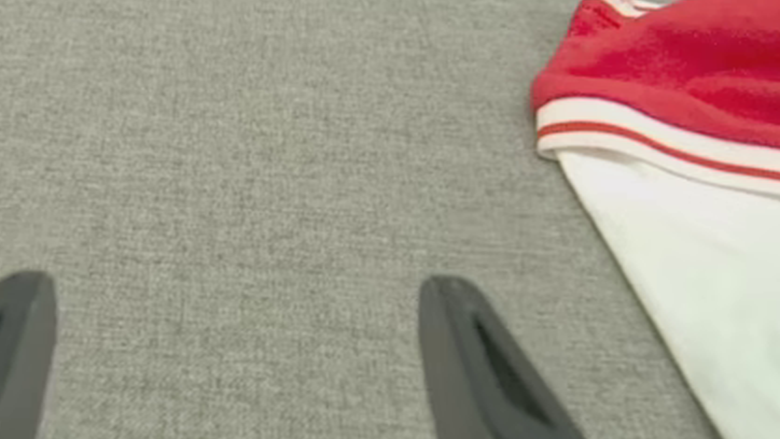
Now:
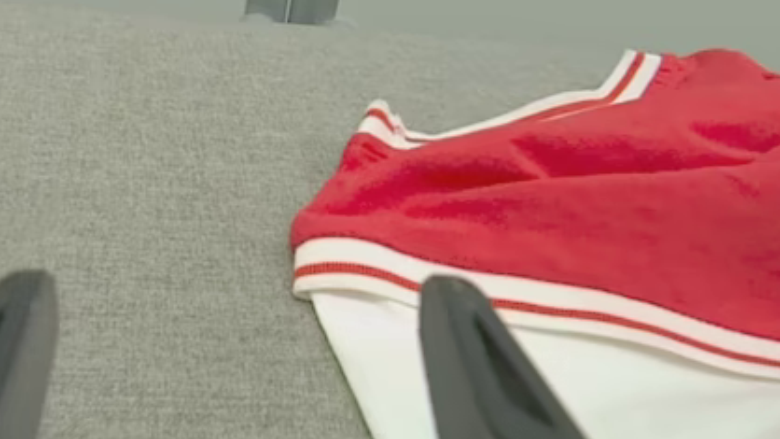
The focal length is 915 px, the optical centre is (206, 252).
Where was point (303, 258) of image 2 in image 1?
[546, 117]
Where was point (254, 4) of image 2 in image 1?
out of view
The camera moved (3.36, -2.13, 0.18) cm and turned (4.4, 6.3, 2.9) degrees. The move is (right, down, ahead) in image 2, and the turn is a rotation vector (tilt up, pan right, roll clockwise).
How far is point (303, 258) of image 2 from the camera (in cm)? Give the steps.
In image 1: (546, 117)
Lens distortion: small
With the camera's turn undone = (546, 117) rotated by (-4.4, -6.3, -2.9) degrees = (428, 178)
Shift in x = 428 - 303 = 125 px
Pixels from centre = 428 - 206 = 222 px
Depth = (focal length · move right - pixels from centre · move ahead) / shift = (915 · 3.36 - 222 · 0.18) / 125 = (3074.4 - 39.96) / 125 = 3034.44 / 125 = 24.3 cm
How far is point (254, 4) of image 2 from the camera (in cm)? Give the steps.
In image 1: out of view, so can't triangulate
Depth by eye ≈ 70.4 cm
